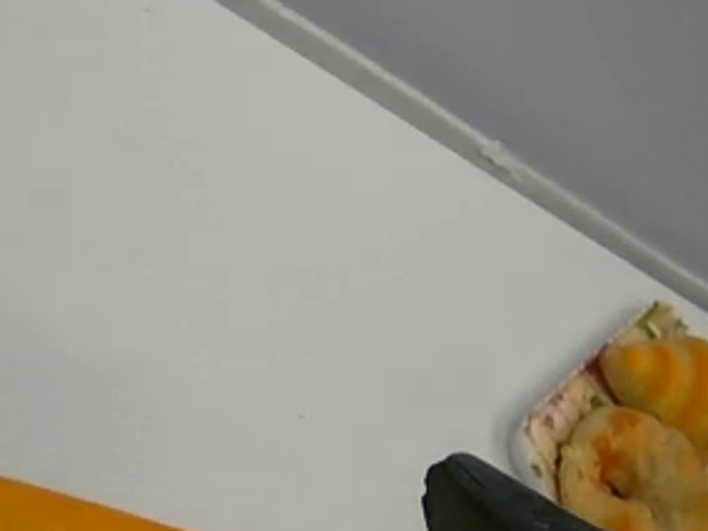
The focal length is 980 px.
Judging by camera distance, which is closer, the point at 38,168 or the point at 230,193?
the point at 38,168

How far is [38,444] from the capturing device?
0.382m

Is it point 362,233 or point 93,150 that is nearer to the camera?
point 93,150

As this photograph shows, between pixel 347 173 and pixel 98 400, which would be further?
pixel 347 173

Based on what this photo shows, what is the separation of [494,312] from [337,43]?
0.189m

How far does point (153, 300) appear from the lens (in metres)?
0.449

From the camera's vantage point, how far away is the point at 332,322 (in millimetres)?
516

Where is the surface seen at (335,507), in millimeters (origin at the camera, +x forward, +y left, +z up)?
(469, 9, -117)

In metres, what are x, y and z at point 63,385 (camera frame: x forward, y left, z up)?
(0.401, 0.123, -0.051)

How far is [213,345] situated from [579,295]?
297 millimetres

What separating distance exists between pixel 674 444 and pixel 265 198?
28.0 centimetres

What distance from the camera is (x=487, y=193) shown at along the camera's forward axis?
2.124 feet

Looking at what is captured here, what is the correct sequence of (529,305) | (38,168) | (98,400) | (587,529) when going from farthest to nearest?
(529,305) → (38,168) → (98,400) → (587,529)

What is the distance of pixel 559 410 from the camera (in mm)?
597

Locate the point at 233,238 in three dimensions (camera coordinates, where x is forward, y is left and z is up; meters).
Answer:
(0.495, 0.062, 0.014)

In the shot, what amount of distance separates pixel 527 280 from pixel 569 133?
0.106 m

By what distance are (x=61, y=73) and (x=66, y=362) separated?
14.8 centimetres

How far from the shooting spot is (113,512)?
39.0 centimetres

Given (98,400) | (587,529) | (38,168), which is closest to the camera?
(587,529)

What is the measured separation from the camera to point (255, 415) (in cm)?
46.1

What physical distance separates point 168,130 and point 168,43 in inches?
2.16

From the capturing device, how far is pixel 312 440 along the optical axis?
18.76 inches

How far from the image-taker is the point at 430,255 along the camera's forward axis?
588 mm
